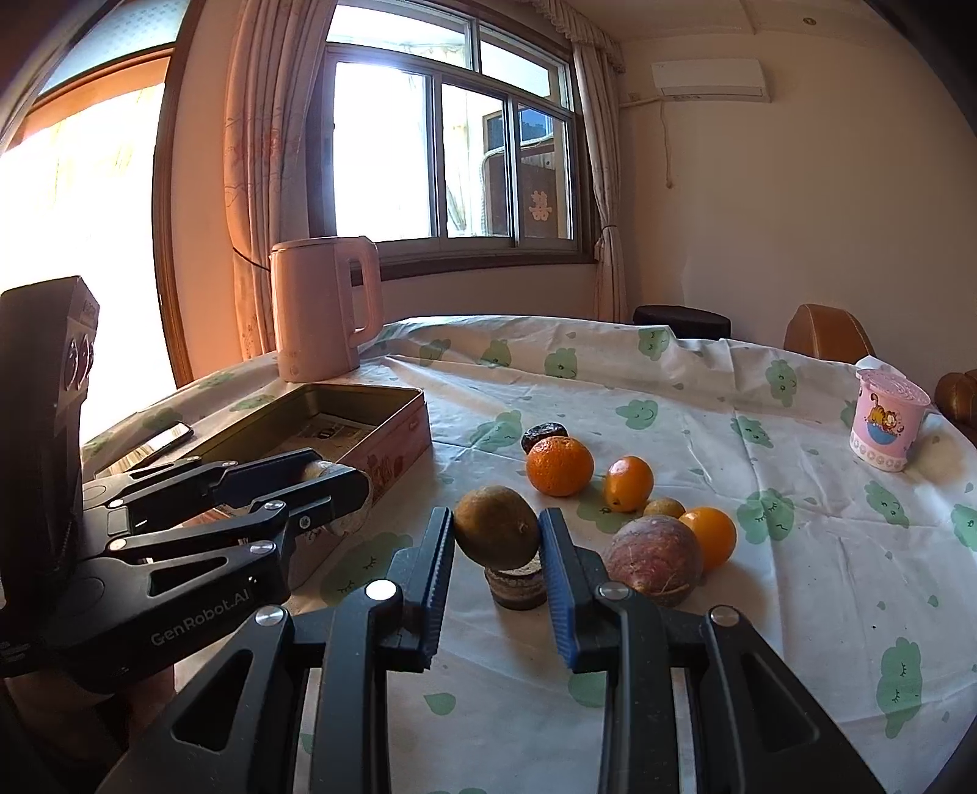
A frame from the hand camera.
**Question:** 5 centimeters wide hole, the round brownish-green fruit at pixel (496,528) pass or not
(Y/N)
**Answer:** Y

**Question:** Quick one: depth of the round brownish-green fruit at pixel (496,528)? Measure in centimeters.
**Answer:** In camera coordinates, the round brownish-green fruit at pixel (496,528) has a depth of 10.7 centimeters.

